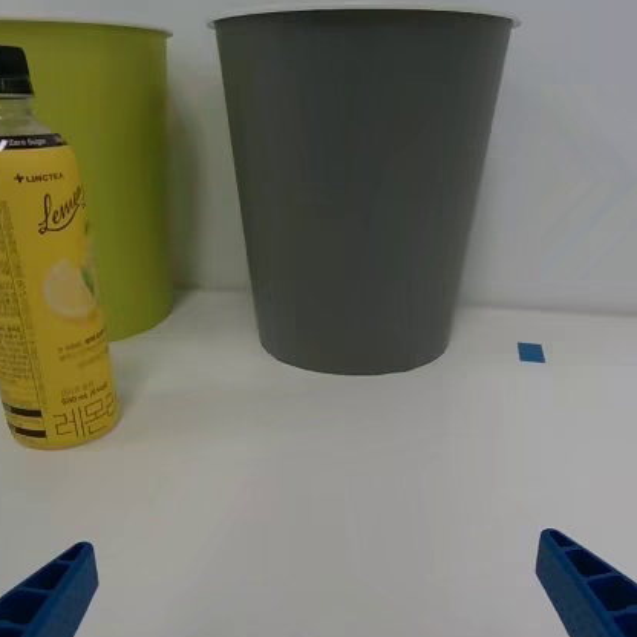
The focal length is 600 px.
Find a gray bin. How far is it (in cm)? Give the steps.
Location: (356, 179)
Endpoints: (364, 8), (364, 374)
Size in the image = 374 − 8 = 366 px
Actual size ≈ 23.2 cm
Distance from the camera = focal length × actual size ÷ size in the image = 600 × 23.2 ÷ 366 = 38.0 cm
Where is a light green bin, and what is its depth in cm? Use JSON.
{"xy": [111, 164], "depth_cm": 43.8}
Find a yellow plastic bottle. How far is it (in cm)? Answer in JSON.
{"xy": [35, 265], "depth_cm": 29.8}
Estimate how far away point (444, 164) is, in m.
0.383
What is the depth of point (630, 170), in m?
0.510
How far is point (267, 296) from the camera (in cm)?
45.1
